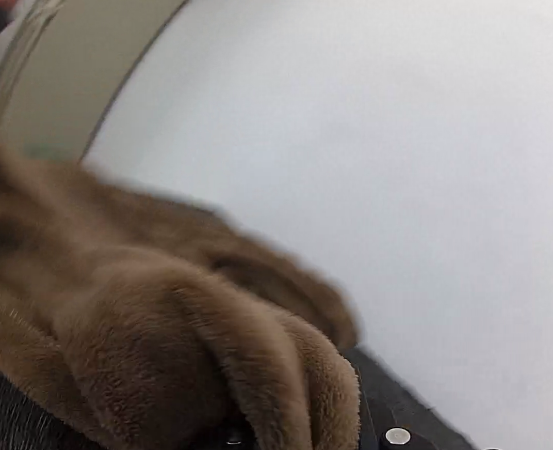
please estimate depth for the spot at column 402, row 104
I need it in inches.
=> 25.5in
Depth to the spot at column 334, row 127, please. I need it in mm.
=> 720mm
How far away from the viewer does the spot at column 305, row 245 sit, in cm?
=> 73.0cm
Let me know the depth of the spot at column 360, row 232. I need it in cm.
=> 67.1cm
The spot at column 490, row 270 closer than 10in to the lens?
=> No
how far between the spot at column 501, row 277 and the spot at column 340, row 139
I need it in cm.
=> 45.9cm
